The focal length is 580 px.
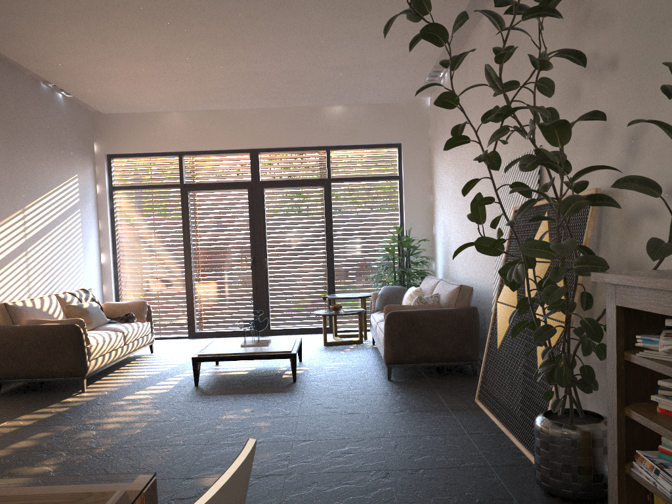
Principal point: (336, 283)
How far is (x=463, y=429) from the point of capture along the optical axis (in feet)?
13.5

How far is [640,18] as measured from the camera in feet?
9.45

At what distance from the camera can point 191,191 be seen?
9.05 metres

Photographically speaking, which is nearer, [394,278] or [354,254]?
[394,278]

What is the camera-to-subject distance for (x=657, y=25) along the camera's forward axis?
8.96 feet

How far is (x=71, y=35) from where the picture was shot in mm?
5492

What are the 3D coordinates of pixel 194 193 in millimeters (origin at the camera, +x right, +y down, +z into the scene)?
(-2210, -1408, 9083)

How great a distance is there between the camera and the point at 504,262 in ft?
15.6

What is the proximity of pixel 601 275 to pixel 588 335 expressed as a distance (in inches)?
14.7

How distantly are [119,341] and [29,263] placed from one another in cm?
146

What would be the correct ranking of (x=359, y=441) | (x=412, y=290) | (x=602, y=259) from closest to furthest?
(x=602, y=259)
(x=359, y=441)
(x=412, y=290)

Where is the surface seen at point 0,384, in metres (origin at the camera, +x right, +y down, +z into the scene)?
(-3.32, 0.99, 5.74)

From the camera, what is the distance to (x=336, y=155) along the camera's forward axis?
906 cm

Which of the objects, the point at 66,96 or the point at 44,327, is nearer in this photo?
the point at 44,327

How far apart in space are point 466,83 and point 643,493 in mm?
5077

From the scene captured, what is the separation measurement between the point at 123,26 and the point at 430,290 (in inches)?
167

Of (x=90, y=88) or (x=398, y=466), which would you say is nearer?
(x=398, y=466)

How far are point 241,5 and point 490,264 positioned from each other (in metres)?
3.31

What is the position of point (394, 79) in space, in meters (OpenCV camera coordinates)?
(0.74, -2.58, 7.34)

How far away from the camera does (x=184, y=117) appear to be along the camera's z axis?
8.84 metres

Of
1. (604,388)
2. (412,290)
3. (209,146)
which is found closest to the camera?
(604,388)

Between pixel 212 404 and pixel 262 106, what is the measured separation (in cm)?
494

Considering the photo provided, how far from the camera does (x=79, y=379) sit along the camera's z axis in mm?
5711
